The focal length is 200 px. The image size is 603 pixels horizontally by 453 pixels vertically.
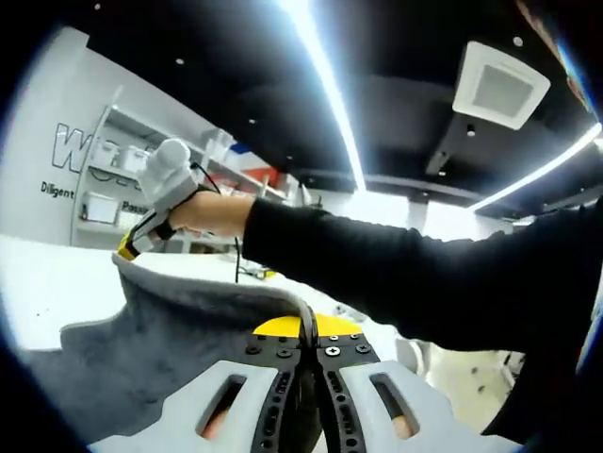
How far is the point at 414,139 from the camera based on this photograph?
2.71 meters

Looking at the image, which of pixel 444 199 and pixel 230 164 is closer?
pixel 230 164

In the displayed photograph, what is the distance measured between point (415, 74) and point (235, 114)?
8.697 feet

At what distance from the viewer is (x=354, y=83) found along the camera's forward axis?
191.4cm

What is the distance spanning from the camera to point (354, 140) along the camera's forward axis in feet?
10.71

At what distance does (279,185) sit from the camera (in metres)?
5.13

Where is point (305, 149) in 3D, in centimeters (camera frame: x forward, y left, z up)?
(385.8, -1.7, 155.4)

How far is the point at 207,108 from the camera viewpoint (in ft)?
8.07

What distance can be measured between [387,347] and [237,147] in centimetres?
416.0

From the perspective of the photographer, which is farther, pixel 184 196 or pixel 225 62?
pixel 225 62

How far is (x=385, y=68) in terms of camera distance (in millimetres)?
1512

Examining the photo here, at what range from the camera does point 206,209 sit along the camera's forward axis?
22.1cm

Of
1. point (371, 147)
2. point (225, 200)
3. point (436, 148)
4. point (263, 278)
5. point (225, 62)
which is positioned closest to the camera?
point (225, 200)

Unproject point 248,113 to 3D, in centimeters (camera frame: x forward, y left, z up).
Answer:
(271.0, 89.3, 177.2)

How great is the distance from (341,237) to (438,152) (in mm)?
3711

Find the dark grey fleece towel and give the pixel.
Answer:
(141, 349)

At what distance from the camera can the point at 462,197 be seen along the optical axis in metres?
4.23

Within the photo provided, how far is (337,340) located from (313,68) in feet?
8.11
